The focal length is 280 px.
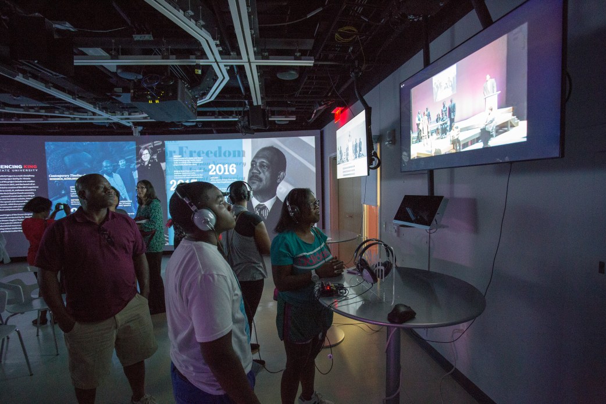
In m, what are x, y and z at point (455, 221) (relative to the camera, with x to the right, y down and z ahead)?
(1.31, 0.17, 2.41)

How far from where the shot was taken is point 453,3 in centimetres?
234

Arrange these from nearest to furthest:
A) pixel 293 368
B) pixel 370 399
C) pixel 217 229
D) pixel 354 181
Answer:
pixel 217 229 < pixel 293 368 < pixel 370 399 < pixel 354 181

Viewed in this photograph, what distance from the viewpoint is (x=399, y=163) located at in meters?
3.26

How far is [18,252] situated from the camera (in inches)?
276

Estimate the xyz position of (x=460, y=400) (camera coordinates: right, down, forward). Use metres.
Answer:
(1.23, 1.55, 2.19)

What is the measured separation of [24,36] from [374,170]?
12.8 ft

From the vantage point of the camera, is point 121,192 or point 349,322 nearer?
point 349,322

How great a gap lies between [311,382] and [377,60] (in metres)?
3.54

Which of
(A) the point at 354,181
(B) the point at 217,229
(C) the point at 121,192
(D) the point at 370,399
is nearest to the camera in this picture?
(B) the point at 217,229

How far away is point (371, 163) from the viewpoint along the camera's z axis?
3.51 m

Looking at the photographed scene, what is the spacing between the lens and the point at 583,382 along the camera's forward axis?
1.47 meters

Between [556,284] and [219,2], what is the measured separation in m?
3.48

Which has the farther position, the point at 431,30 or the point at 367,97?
the point at 367,97

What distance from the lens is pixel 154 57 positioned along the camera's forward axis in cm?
317

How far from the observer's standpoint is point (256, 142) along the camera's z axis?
734 cm

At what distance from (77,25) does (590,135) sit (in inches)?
184

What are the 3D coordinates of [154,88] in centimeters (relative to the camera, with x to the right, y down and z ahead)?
(-183, -140, 345)

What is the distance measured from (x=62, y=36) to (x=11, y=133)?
250 inches

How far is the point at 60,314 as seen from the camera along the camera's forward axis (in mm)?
1686

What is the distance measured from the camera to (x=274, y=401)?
2215 millimetres

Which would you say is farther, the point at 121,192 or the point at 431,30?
the point at 121,192

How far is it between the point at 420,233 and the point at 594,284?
1527 millimetres
